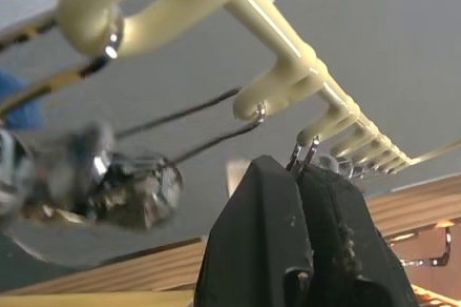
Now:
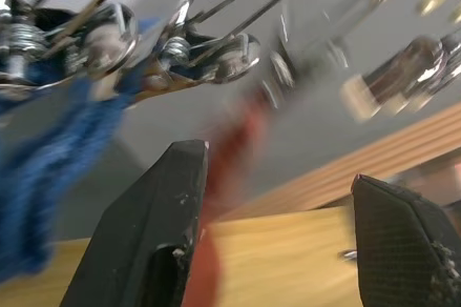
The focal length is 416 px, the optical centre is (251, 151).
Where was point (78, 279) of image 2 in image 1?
on the gripper
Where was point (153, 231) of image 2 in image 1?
on the gripper
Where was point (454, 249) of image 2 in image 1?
on the gripper
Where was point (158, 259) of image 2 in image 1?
on the gripper
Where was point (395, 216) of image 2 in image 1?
on the gripper
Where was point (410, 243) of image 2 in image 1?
on the gripper
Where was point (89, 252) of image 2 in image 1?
on the gripper
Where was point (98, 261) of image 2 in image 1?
on the gripper
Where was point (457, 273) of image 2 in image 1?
on the gripper
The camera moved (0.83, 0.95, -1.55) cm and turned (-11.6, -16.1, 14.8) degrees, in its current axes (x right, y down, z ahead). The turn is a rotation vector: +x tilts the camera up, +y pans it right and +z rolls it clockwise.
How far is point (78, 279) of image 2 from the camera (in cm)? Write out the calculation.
Same point in image 1: it moves with the camera, so can't triangulate
Depth by eye: about 5.8 cm
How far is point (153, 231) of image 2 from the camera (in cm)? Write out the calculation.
Same point in image 1: it moves with the camera, so can't triangulate
Depth by eye: about 6.3 cm
